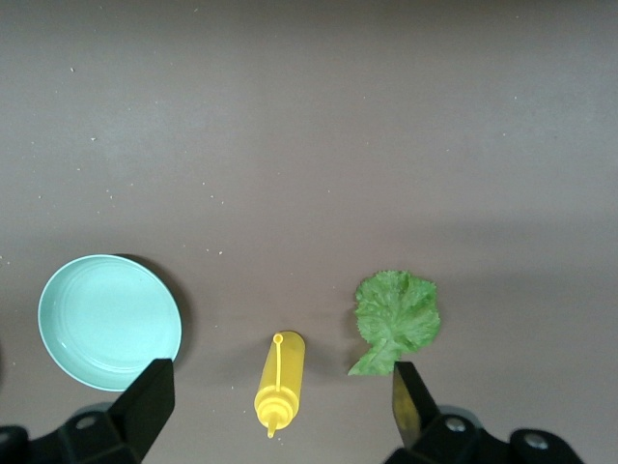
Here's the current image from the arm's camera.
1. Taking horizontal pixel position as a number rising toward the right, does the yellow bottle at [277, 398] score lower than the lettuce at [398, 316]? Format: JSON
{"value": "yes"}
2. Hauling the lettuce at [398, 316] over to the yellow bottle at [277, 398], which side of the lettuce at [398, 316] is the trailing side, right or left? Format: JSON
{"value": "right"}
